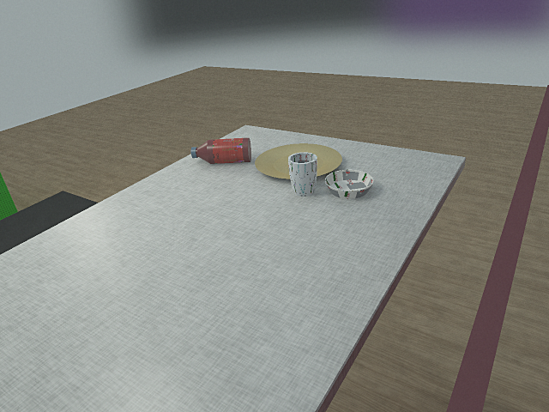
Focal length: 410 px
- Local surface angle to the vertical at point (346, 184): 89 degrees
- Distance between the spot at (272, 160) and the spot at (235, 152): 10.2 centimetres
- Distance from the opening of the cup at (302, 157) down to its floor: 8.1 centimetres
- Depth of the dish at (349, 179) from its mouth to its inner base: 2.2 centimetres
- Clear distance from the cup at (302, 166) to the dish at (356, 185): 2.0 centimetres
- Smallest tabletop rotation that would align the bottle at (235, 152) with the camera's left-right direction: 3 degrees
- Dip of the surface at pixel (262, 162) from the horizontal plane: 11 degrees
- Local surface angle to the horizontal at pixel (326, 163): 15 degrees
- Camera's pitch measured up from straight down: 60 degrees
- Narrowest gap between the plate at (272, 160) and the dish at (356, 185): 2.5 centimetres
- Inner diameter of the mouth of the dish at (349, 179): 10.6 centimetres
